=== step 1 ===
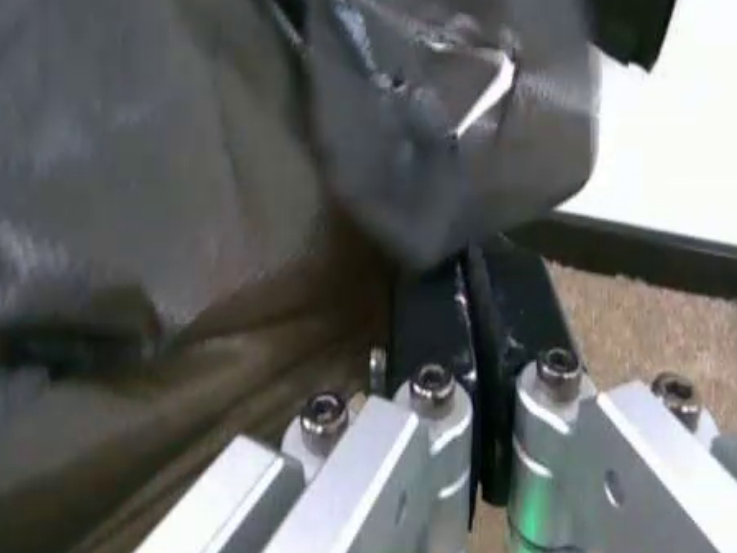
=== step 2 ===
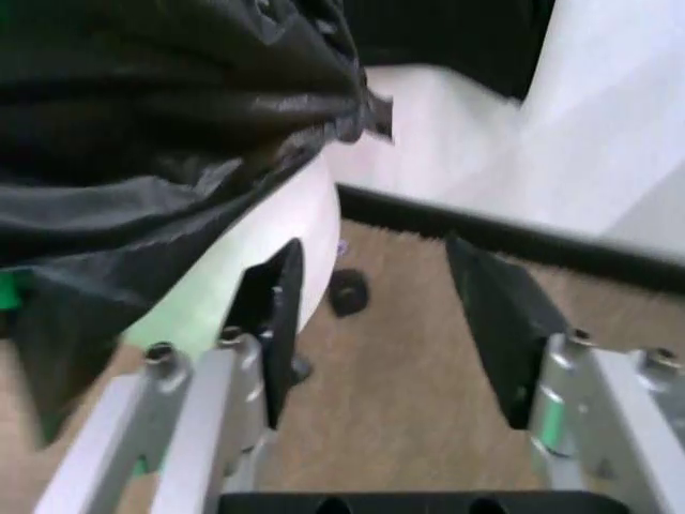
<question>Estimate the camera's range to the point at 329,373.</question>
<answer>45.7 cm</answer>
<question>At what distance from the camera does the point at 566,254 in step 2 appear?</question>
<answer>50.4 cm</answer>
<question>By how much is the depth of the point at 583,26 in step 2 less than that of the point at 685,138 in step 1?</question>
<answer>5.6 cm</answer>
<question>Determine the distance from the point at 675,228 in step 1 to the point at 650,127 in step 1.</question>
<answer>9.5 cm</answer>
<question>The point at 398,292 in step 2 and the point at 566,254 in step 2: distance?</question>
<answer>24.9 cm</answer>
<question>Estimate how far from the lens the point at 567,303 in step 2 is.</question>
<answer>49.5 cm</answer>
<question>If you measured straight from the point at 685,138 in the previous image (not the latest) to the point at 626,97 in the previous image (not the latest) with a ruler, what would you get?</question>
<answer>5.7 cm</answer>
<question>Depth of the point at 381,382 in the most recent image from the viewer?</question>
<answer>44.8 cm</answer>
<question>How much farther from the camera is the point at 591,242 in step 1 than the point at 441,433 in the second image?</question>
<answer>9.6 cm</answer>
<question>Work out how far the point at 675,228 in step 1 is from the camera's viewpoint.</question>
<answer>47.1 cm</answer>
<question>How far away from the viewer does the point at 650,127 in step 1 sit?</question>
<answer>41.7 cm</answer>
